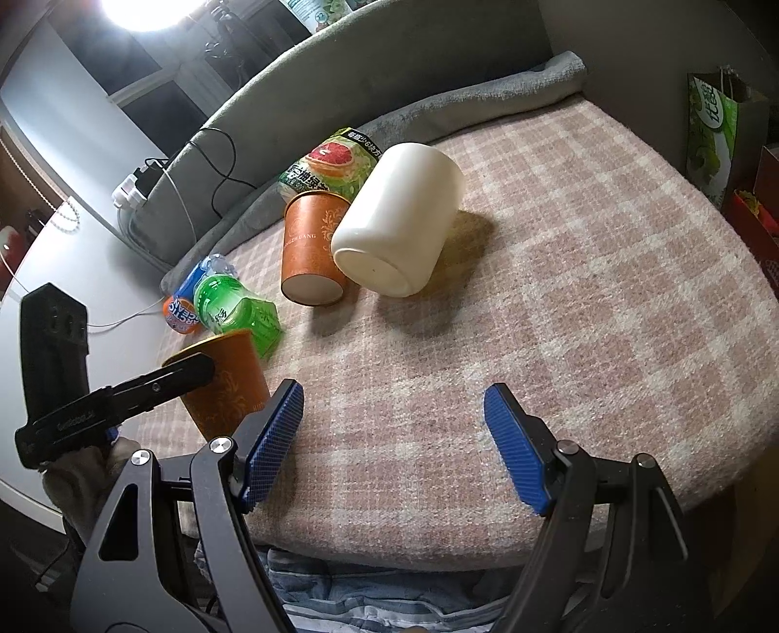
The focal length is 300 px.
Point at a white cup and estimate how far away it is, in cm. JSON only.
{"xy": [390, 236], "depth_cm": 17.0}
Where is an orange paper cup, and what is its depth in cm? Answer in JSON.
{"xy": [312, 280], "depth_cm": 22.6}
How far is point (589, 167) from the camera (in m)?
0.191
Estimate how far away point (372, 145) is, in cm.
27.9
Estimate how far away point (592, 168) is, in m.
0.189
